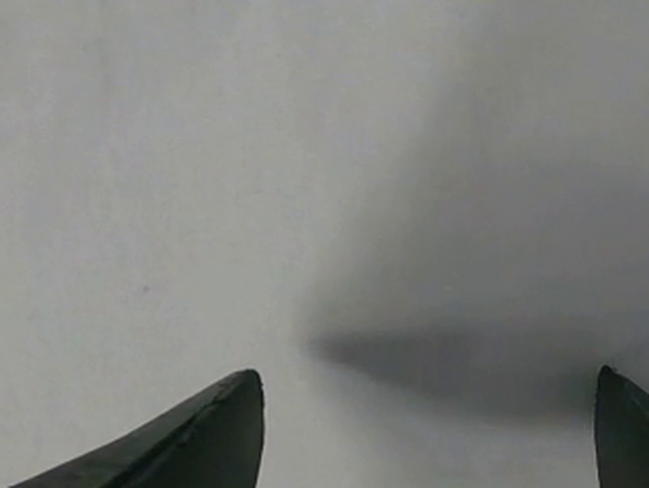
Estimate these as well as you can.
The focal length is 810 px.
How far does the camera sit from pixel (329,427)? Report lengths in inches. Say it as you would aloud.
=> seven inches
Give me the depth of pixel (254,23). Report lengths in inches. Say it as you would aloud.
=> six inches
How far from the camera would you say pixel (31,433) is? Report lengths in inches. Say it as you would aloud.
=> nine inches
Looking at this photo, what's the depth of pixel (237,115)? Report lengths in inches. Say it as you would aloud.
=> six inches
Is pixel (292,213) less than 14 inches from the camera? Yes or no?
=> yes
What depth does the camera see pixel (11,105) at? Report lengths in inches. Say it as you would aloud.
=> seven inches
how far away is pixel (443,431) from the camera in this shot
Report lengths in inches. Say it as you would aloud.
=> six inches
